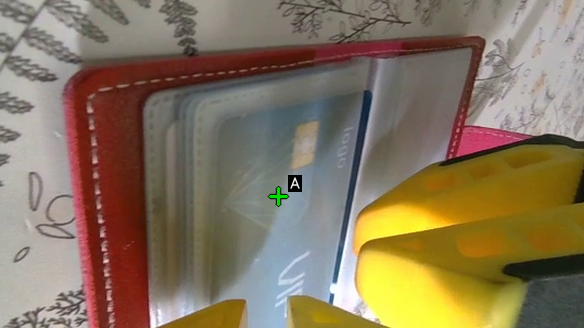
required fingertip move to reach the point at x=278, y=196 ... right 0.3 cm; up 1.9 cm; forward 2.1 cm
